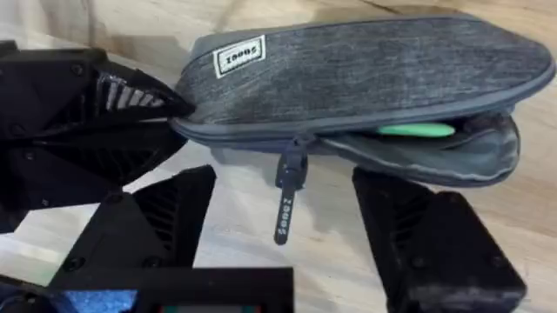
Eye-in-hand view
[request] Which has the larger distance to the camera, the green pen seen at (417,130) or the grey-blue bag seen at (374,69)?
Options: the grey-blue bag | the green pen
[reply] the green pen
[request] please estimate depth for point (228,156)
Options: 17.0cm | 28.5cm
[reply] 28.5cm
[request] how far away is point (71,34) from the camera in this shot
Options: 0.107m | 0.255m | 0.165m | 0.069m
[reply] 0.255m
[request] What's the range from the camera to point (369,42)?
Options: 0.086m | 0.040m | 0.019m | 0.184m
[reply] 0.184m
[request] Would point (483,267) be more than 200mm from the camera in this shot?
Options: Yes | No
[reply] No
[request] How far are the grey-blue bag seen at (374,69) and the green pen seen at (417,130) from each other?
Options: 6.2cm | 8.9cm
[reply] 6.2cm
